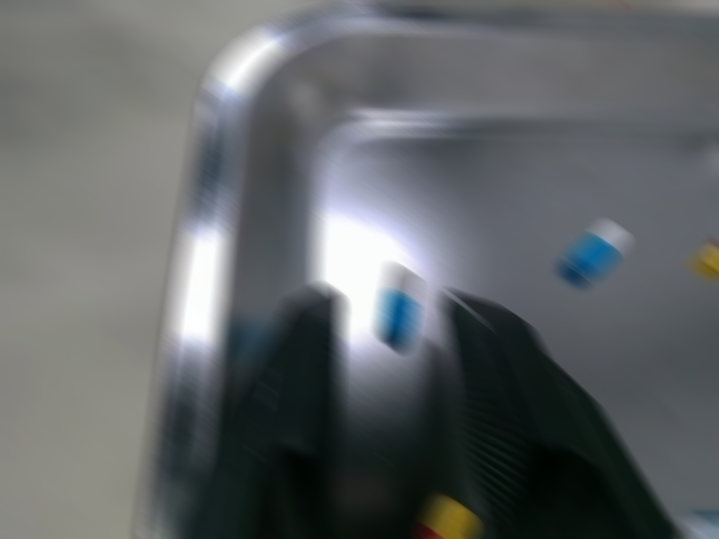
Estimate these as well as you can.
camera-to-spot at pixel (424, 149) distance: 14.6 centimetres
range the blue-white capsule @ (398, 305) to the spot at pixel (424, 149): 5.6 centimetres
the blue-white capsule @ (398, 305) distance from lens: 12.2 centimetres
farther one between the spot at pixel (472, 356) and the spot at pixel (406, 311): the spot at pixel (406, 311)
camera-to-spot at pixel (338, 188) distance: 13.9 centimetres
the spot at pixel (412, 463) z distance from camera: 10.7 centimetres
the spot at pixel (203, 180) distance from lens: 11.2 centimetres
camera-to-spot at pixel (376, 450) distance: 10.7 centimetres
